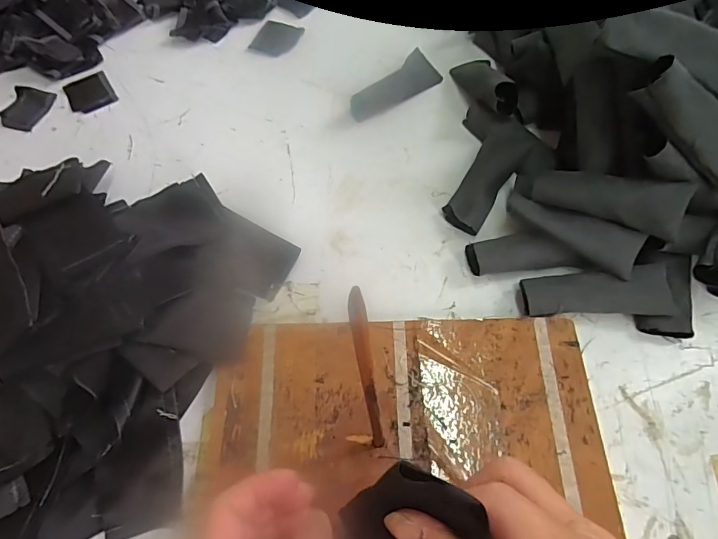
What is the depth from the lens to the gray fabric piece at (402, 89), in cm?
47.5
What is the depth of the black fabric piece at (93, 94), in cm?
49.9
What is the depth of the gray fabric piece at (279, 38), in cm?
53.1
